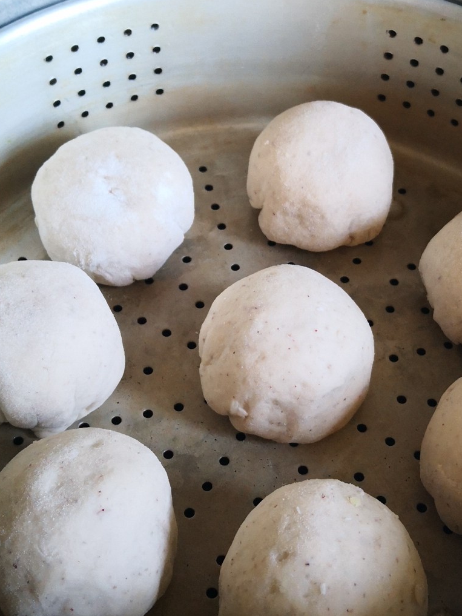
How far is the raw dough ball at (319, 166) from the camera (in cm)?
38.5
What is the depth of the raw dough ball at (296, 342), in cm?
33.4
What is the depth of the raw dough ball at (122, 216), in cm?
37.0
